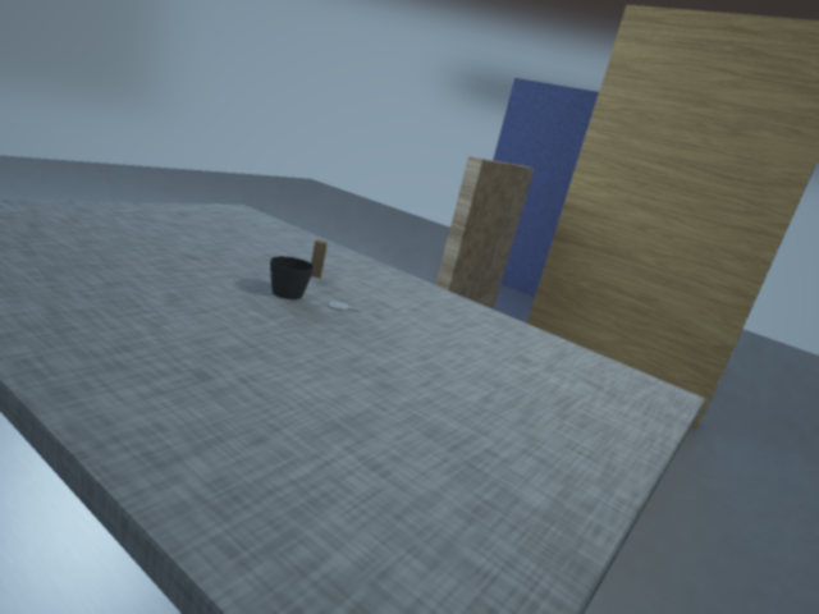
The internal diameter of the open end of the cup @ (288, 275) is 6.1 cm.
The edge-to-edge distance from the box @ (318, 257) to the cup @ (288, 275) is 8.1 cm.
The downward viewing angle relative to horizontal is 18°.
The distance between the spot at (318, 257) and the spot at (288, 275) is 14.3 cm.
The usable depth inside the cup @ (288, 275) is 4.3 cm.
